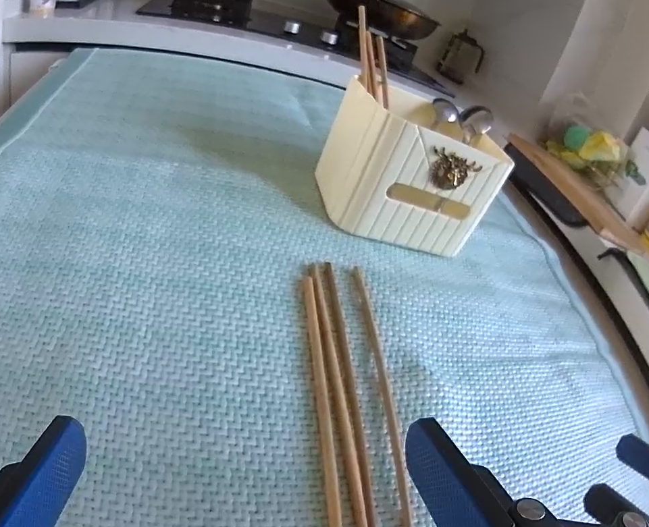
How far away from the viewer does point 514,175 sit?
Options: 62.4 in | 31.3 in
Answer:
31.3 in
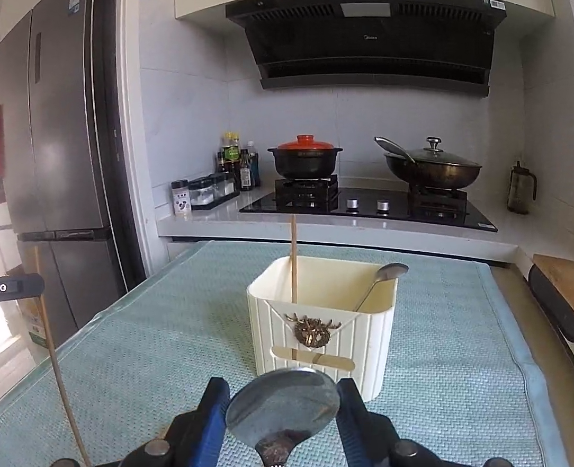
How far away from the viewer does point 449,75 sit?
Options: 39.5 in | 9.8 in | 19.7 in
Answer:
39.5 in
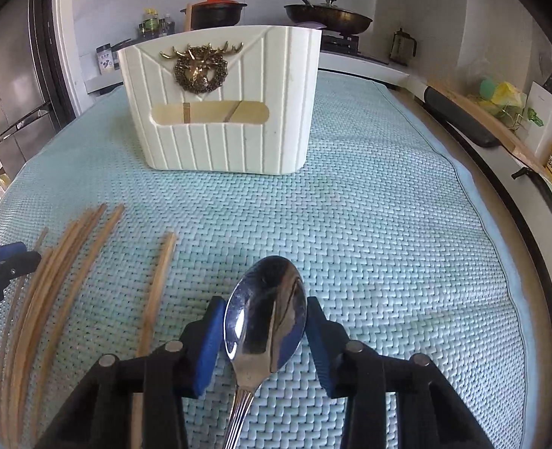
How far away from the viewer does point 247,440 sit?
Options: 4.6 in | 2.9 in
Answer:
2.9 in
